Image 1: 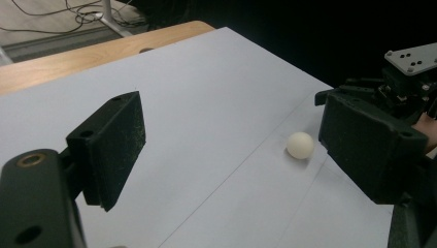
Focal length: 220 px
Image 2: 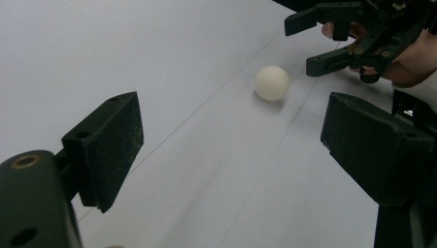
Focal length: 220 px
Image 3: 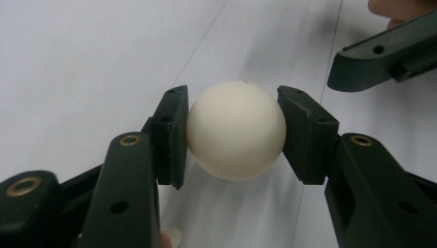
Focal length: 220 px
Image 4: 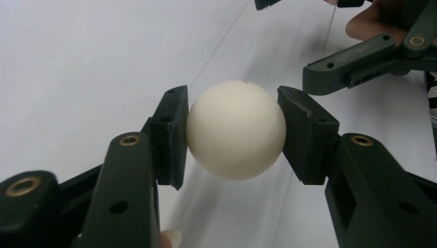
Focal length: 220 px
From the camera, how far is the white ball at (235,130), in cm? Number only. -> 6.8
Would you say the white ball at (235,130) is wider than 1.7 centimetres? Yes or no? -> yes
